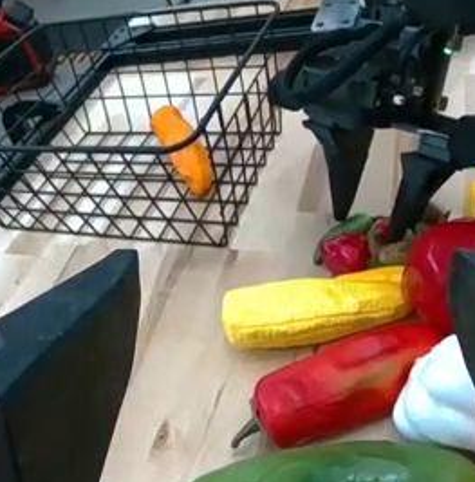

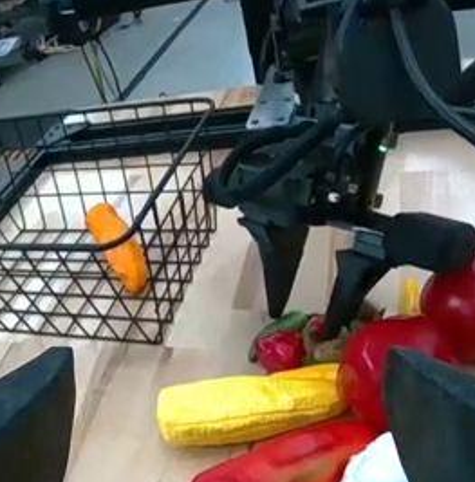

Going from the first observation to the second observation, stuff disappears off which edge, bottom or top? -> bottom
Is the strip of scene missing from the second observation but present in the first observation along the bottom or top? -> bottom
